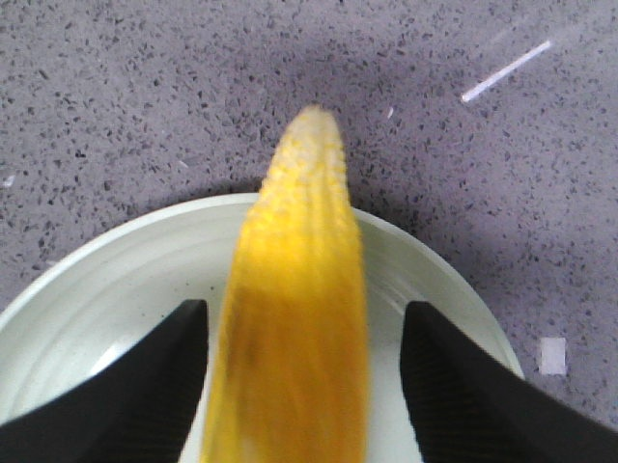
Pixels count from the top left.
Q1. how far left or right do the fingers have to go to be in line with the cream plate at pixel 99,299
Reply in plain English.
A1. 2.8 in left, approximately.

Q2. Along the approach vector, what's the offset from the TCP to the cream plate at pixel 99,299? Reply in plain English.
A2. Around 1.6 in forward.

